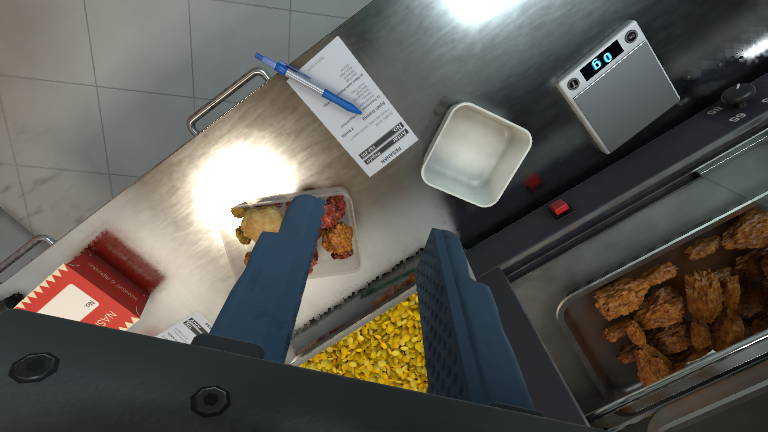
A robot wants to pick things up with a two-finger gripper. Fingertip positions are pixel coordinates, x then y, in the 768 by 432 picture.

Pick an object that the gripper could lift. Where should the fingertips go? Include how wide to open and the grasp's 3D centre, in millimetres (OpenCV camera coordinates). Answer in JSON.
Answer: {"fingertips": [[306, 96], [319, 70]], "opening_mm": 35, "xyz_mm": [-86, -160, 529]}

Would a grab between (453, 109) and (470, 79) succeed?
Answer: No

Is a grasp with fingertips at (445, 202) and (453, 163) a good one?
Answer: Yes

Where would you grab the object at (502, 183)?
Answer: [[442, 199], [458, 168]]

